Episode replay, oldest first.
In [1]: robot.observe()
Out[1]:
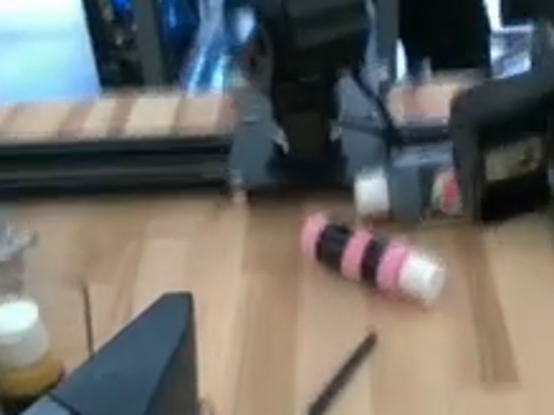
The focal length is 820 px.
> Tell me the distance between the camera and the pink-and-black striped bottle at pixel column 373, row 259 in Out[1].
Approximately 21.2 in.
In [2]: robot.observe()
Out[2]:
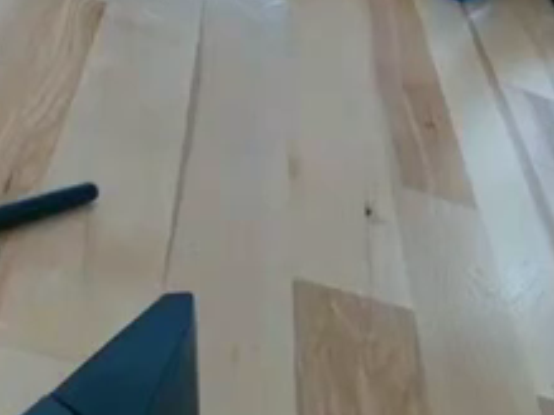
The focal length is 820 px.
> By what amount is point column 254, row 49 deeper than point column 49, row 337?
About 6.6 in further away.
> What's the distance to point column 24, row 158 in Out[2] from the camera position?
Looks like 10.9 in.
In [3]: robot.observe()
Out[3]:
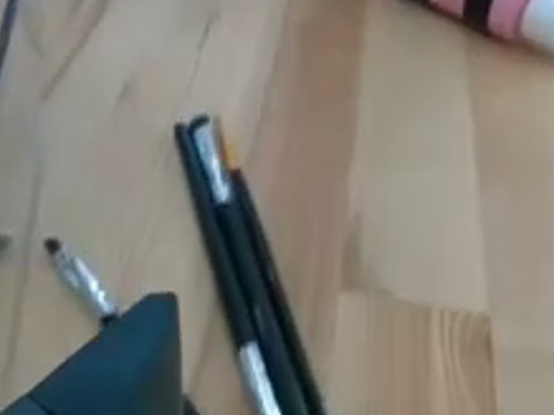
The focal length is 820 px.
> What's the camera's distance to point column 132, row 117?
It's roughly 11.7 in from the lens.
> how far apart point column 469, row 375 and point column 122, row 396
Around 6.1 in, point to point.
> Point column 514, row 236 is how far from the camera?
That's 10.3 in.
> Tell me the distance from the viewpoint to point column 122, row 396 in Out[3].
It's roughly 3.1 in from the lens.
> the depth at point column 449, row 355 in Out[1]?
I'd say 19.5 in.
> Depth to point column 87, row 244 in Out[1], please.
Somewhere near 24.7 in.
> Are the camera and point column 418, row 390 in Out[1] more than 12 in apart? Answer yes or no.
yes
